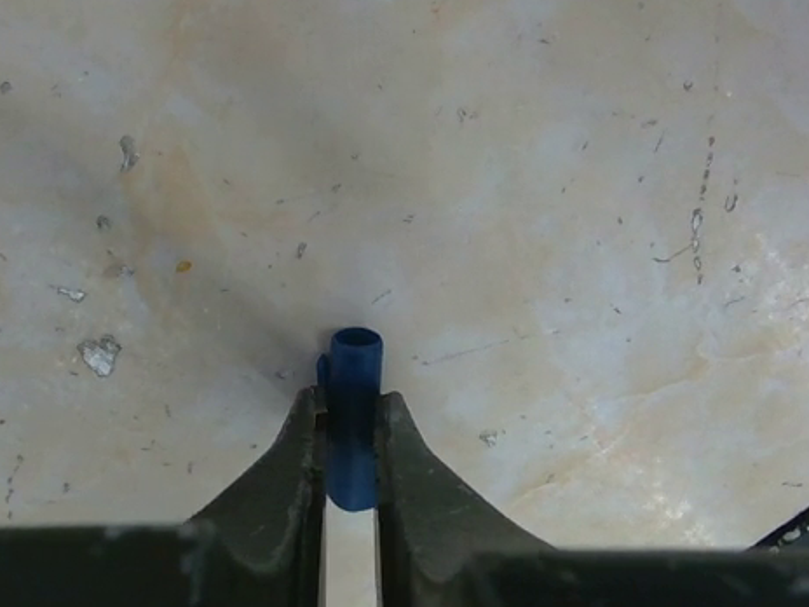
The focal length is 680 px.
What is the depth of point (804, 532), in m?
0.185
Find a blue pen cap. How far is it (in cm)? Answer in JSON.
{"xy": [356, 361], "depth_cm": 14.1}
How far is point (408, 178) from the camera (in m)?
0.134
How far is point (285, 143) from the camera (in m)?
0.129
